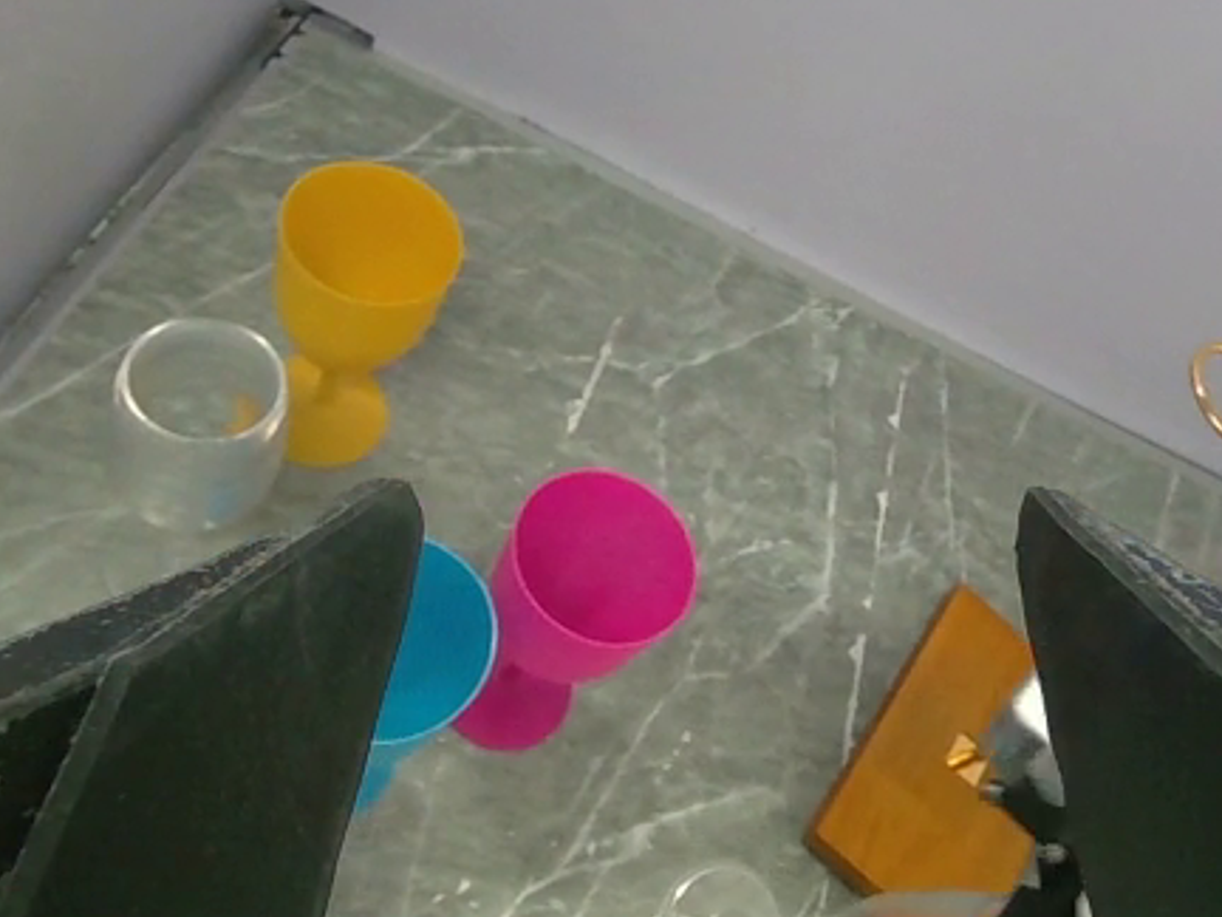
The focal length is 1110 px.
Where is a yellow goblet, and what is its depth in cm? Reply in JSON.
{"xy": [371, 241], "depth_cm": 54.6}
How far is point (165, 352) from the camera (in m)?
0.434
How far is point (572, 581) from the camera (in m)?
0.539
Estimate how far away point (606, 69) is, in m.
0.800
